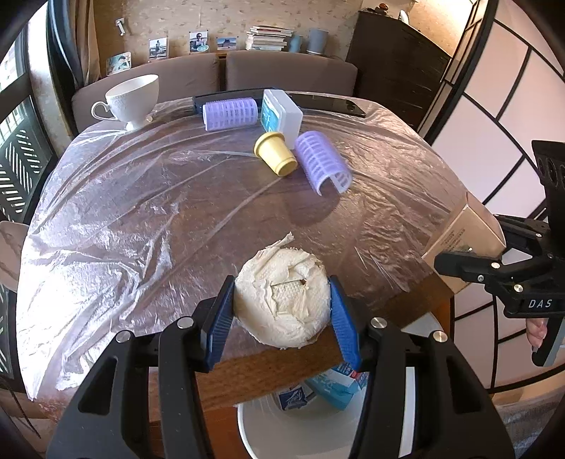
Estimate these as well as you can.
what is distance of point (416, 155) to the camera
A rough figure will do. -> 29 cm
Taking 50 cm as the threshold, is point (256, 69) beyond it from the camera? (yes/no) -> Yes
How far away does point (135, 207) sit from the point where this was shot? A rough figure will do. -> 16 cm
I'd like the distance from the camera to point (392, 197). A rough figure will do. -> 22 cm
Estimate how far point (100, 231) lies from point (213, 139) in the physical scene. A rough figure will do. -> 16 cm
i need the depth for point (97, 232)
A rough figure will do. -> 14 cm
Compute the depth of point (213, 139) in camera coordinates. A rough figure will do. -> 23 cm
